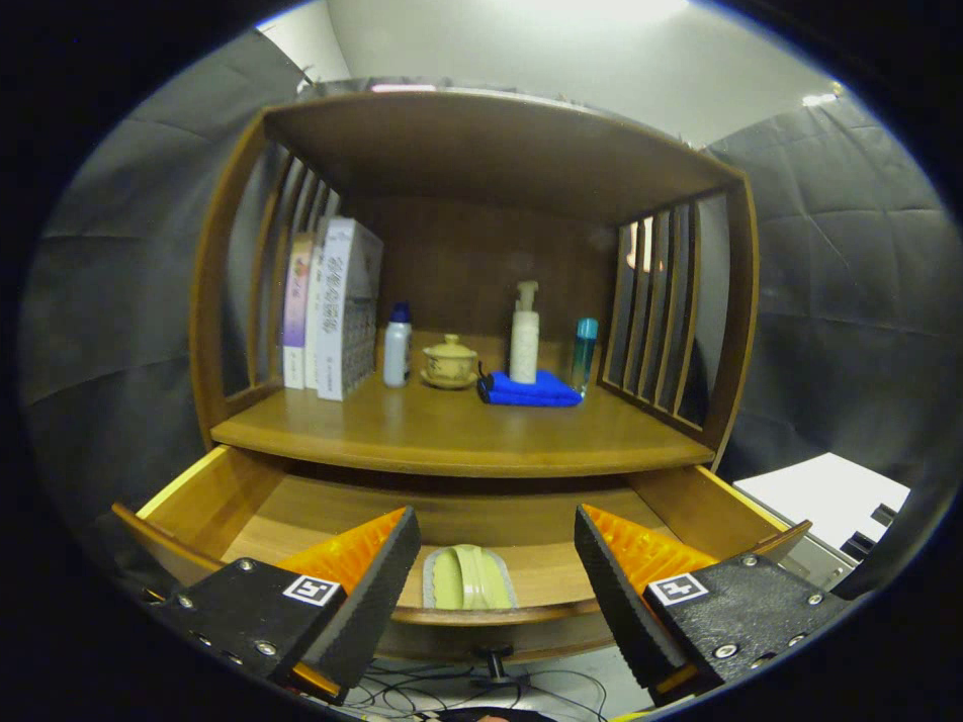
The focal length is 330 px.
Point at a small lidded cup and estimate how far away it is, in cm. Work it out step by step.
Location: (450, 362)
Edges: (423, 360), (476, 363)
Apparent size = √((476 − 423)² + (363 − 360)²) = 53 px
Real size ≈ 7.6 cm
Distance = focal length × real size / apparent size = 330 × 7.6 / 53 = 47.3 cm
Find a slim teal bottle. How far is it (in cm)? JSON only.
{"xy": [585, 353], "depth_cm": 52.3}
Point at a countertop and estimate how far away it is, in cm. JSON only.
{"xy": [446, 439], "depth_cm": 30.8}
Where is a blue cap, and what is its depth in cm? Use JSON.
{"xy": [401, 313], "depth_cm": 44.0}
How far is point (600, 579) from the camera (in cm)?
9.5
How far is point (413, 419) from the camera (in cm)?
35.0
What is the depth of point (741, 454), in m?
0.879
